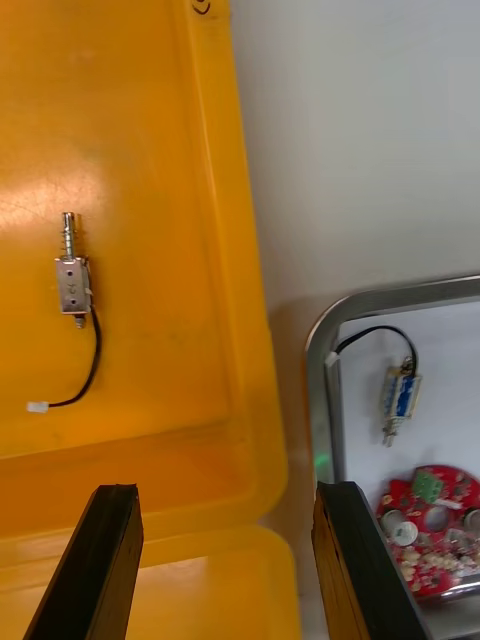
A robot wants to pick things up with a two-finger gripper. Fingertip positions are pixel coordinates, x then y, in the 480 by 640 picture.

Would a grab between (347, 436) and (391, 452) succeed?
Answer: No

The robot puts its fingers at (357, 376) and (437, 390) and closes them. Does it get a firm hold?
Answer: Yes

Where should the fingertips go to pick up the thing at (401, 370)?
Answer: [[366, 397], [420, 402]]

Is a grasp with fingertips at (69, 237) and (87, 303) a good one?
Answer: No

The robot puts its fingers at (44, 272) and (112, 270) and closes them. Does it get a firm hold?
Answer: Yes

